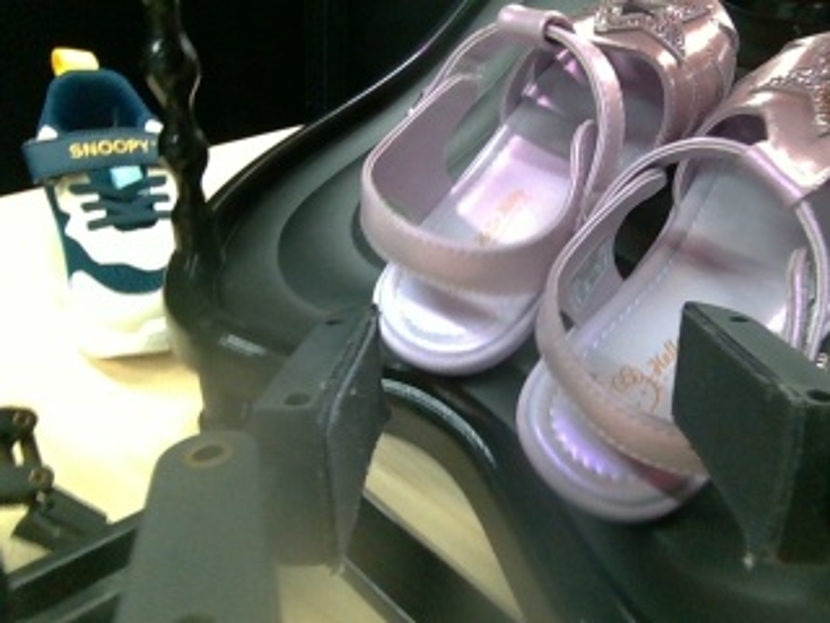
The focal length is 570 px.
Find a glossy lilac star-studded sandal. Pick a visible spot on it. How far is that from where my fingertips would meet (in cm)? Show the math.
Where the fingertips would meet: at (523, 343), depth ≈ 11.2 cm
Glossy lilac star-studded sandal: at (818, 162), depth ≈ 15.1 cm
Forward = object depth − fingertip depth = 15.1 − 11.2 = 3.9 cm
Right of the fingertips ≈ 8.3 cm
Down from the fingertips ≈ -4.7 cm
Total distance = √(forward² + right² + down²) = √(3.9² + 8.3² + (-4.7)²) = 10.3 cm
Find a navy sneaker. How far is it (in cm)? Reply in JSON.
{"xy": [92, 151], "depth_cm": 30.7}
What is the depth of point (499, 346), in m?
0.162
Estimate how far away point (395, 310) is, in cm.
17.6
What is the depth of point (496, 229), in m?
0.188
